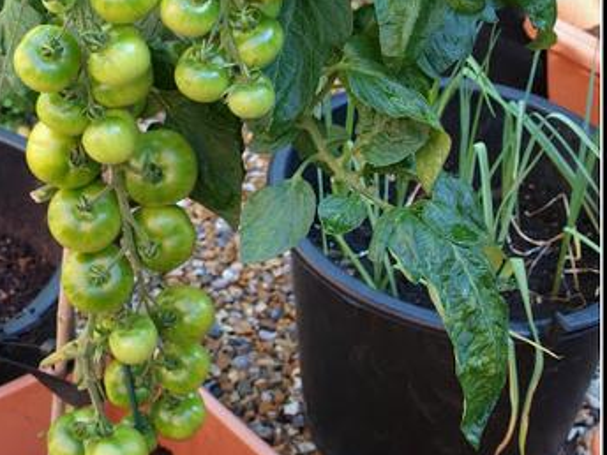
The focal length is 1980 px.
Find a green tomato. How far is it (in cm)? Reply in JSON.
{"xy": [161, 168], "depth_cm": 122.6}
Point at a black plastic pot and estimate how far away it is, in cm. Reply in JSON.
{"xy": [419, 385], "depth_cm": 170.2}
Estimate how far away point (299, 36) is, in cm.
123.5
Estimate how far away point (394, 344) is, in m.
1.693
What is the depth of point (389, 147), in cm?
123.2
